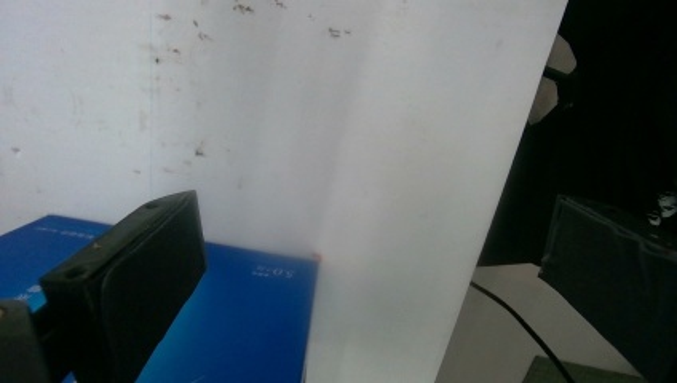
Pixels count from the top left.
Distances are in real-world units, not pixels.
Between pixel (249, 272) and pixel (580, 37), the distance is 18.3 in.
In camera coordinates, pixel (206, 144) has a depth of 11.2 in.
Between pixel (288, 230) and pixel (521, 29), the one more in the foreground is pixel (521, 29).
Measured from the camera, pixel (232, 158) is 11.3 in away.
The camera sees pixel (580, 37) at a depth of 16.4 in.
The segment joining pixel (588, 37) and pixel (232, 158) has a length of 17.1 in.
